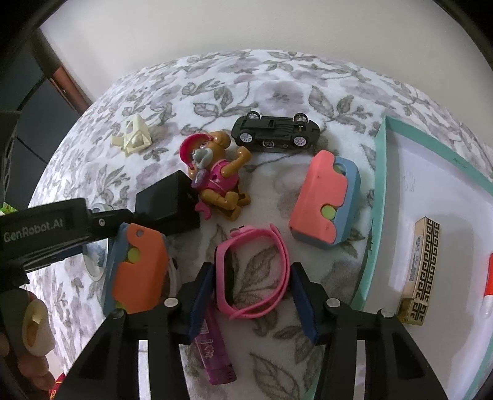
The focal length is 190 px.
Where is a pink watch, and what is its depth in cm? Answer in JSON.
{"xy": [238, 236], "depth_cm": 12.4}
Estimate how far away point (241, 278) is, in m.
0.13
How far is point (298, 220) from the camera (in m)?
0.12
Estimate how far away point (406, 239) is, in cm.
11.0
